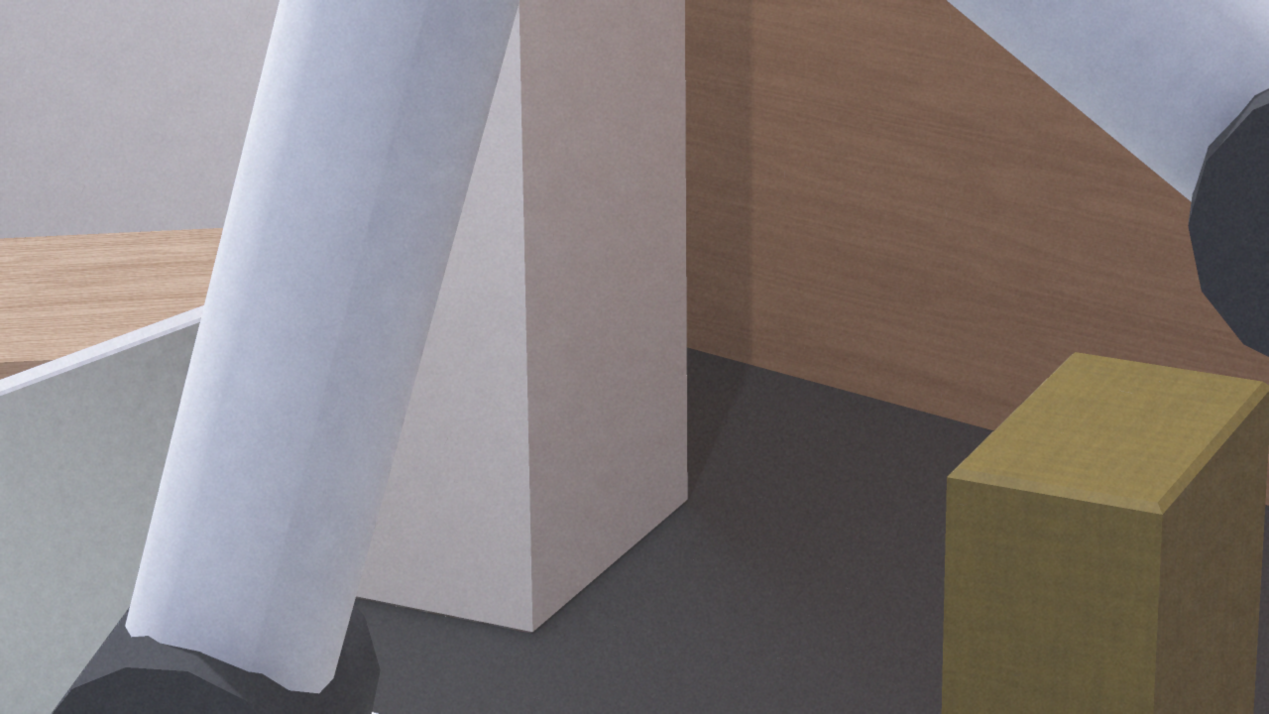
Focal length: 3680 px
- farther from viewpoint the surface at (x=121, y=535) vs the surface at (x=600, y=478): the surface at (x=600, y=478)
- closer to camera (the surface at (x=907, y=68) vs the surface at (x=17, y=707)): the surface at (x=17, y=707)
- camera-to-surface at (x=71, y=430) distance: 1.23 m
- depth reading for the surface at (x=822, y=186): 3.81 m
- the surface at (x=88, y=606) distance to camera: 1.27 m
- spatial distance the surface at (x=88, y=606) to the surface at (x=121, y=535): 0.03 m
